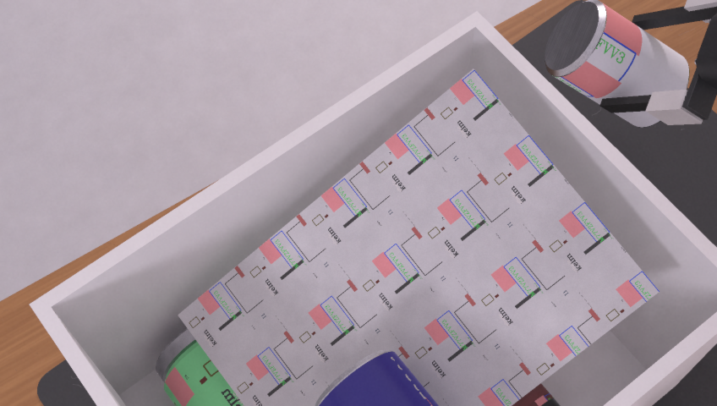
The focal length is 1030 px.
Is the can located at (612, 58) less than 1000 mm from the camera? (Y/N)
Y.
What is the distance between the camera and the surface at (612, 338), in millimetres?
913
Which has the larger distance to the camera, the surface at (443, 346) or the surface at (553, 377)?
surface at (553, 377)
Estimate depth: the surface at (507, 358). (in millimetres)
749
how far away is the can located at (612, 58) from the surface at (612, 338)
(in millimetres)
247
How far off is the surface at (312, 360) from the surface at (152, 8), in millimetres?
1468
